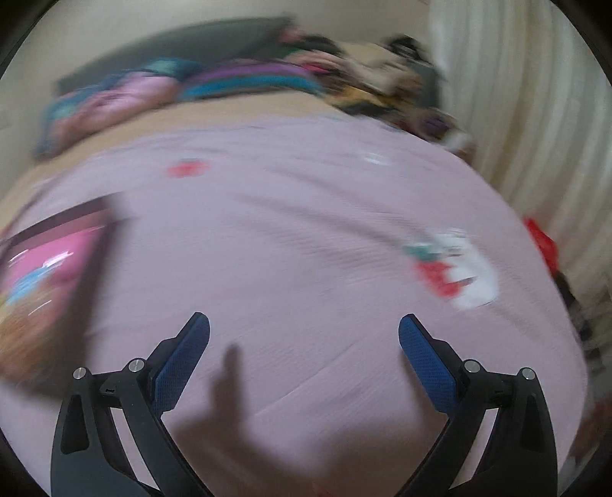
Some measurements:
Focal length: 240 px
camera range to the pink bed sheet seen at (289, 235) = 200 millimetres
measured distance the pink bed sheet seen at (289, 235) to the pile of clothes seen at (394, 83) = 1555 millimetres
